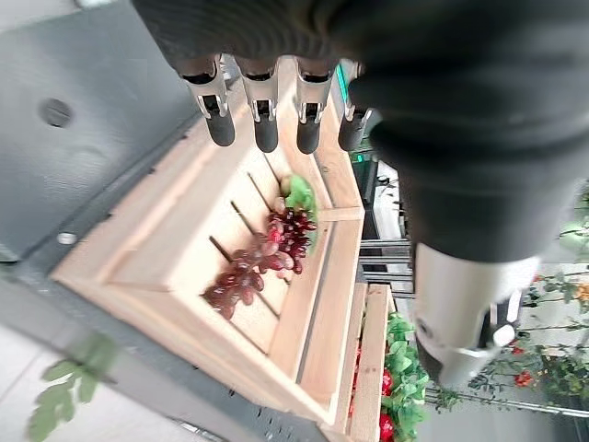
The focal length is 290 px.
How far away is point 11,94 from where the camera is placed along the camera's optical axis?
22.8 cm

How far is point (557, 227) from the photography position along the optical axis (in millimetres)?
67

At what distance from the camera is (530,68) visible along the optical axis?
46mm

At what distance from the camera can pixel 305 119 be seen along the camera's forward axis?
0.541ft

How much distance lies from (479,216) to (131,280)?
0.704 ft

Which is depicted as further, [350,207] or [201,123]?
[350,207]

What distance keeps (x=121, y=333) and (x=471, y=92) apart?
0.351 m

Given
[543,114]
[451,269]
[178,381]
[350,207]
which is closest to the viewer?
[543,114]

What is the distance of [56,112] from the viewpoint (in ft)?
0.836

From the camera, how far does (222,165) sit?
27.5 centimetres

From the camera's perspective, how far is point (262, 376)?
0.977 feet

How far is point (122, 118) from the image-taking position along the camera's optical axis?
1.005ft

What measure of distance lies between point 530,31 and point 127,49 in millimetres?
390

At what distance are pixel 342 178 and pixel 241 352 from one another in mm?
427

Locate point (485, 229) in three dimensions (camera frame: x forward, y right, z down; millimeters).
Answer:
(65, 42, -2)

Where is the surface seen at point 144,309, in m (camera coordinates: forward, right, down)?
(0.238, -0.128, 0.060)

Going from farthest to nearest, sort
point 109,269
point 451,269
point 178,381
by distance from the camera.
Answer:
point 178,381
point 109,269
point 451,269

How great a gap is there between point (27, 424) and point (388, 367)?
0.819 meters

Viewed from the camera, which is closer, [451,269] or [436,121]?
[436,121]

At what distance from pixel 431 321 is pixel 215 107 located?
132mm

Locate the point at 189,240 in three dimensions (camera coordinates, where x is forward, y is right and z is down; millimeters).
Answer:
(209, -80, 3)

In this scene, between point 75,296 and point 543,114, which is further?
point 75,296

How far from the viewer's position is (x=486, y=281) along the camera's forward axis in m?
0.074
